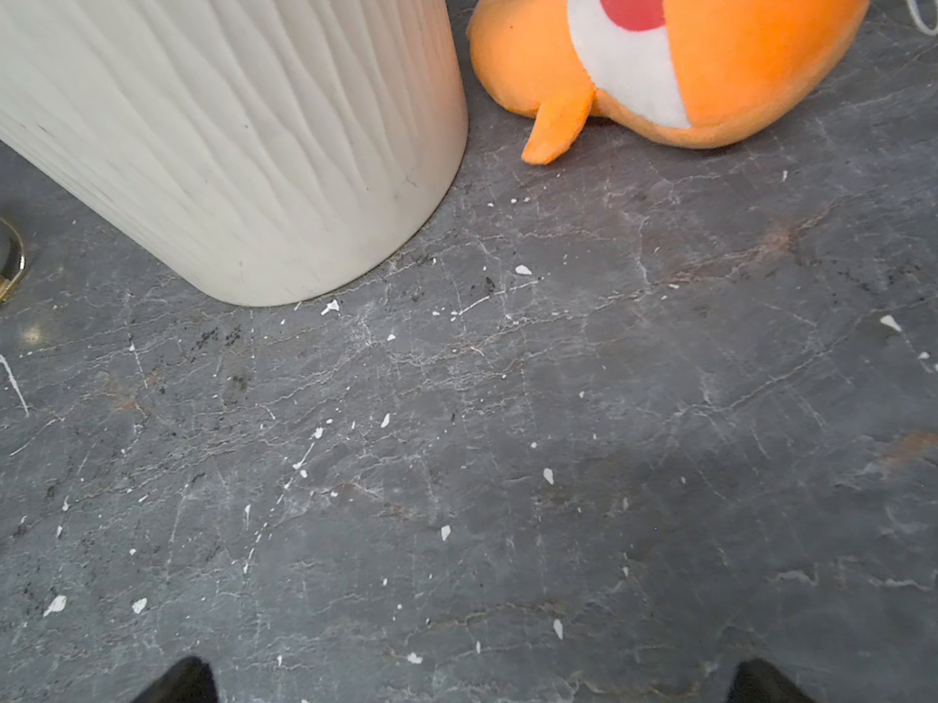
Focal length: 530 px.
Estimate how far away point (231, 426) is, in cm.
28.5
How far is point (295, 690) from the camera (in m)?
0.22
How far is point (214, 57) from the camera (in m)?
0.19
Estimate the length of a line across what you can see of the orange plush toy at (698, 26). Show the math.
Physical size ≈ 18.9 cm
Endpoints: (470, 49), (866, 10)
Size in the image = √((866 − 470)² + (49 − 10)²) = 398 px
